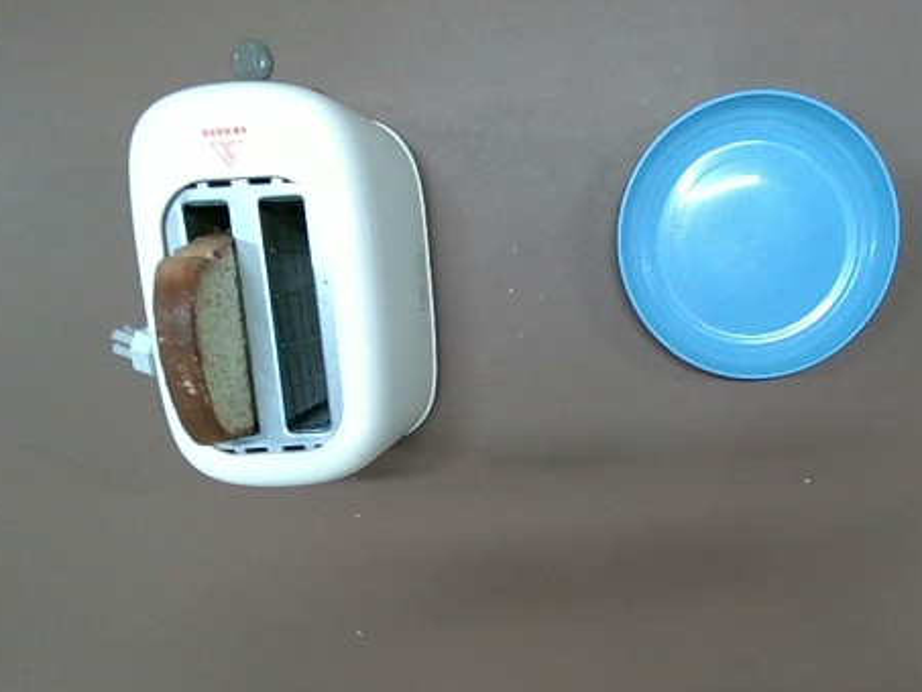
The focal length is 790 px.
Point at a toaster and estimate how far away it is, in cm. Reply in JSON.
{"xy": [267, 163], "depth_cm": 41.2}
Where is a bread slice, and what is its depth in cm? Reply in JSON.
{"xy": [202, 349], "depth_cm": 38.7}
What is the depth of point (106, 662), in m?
0.65
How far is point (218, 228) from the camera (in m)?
0.44
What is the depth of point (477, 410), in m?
0.60
